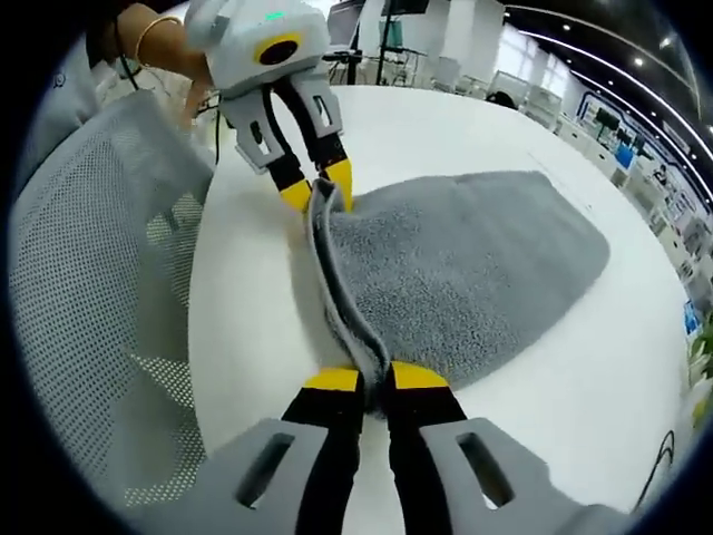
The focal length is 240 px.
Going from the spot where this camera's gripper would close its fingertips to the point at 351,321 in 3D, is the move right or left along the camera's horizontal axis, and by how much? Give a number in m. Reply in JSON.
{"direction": "left", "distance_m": 0.021}

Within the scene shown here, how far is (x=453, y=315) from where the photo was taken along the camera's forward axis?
136 millimetres

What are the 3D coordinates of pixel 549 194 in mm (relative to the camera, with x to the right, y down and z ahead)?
(248, -90, 246)

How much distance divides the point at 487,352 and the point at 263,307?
144 mm

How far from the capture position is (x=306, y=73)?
0.428ft

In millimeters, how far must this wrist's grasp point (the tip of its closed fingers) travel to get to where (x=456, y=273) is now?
73

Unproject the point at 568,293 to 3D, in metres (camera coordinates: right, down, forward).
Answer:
(0.176, 0.030, 0.152)

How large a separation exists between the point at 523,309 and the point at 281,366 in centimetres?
16.3

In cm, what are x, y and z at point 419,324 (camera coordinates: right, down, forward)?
(2.9, 3.8, 13.3)

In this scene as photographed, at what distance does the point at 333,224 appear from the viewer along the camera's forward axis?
0.562 feet

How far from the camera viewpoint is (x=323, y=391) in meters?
0.080

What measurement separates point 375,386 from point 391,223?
121 mm

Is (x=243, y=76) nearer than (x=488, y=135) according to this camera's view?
Yes

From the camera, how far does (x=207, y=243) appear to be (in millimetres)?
170

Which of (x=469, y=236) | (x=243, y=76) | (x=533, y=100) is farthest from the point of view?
(x=533, y=100)

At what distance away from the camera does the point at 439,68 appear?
8.119ft

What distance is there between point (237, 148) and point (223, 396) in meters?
0.161

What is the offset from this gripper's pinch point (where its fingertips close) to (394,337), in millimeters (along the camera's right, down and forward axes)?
(3, -12, 0)

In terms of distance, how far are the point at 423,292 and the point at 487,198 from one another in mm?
135

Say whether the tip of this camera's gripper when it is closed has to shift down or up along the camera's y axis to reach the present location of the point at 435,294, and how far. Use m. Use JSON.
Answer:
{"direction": "up", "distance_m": 0.033}

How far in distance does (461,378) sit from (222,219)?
23.0 centimetres

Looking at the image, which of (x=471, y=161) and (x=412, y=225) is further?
(x=471, y=161)

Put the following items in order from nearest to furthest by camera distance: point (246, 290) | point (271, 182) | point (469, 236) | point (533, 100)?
1. point (246, 290)
2. point (469, 236)
3. point (271, 182)
4. point (533, 100)

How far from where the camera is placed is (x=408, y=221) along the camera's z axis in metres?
0.185

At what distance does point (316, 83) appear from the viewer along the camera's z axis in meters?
0.138

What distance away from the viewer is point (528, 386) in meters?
0.116
